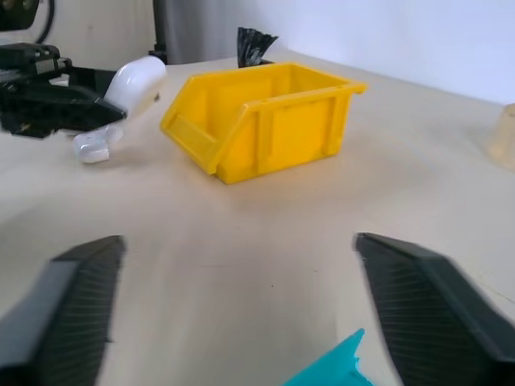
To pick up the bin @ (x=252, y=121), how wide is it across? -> Maybe 196 millimetres.
